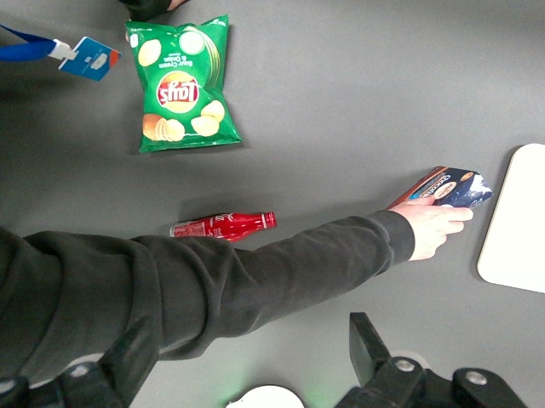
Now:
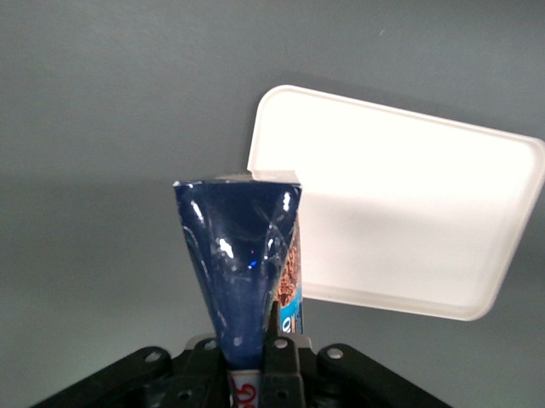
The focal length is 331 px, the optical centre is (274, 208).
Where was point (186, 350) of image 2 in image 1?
on the gripper
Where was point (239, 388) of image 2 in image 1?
on the gripper
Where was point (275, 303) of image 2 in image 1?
on the gripper
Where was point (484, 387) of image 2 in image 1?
out of view
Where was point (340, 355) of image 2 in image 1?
on the gripper
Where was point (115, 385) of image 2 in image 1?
on the gripper
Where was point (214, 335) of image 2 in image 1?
on the gripper
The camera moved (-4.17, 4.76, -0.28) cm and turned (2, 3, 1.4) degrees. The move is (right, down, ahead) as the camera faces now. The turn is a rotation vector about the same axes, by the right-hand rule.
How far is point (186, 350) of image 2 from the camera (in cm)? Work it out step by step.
In image 1: it moves with the camera, so can't triangulate
Estimated depth ~ 11.8 cm
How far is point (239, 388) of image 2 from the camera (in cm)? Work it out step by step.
In image 1: it moves with the camera, so can't triangulate
Estimated depth ~ 11.2 cm
